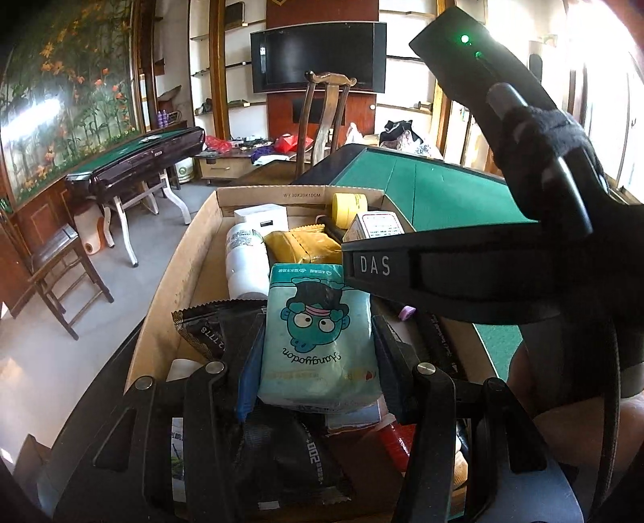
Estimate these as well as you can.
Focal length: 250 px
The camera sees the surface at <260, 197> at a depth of 27.0 cm.
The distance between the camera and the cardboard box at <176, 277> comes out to 16.8 cm.
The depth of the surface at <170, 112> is 231.7 cm.
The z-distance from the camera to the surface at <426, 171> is 49.3 cm.
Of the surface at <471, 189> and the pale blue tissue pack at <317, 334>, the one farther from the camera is the surface at <471, 189>.
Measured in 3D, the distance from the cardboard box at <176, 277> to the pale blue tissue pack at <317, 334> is 12.7 cm.
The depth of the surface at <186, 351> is 14.8 cm.
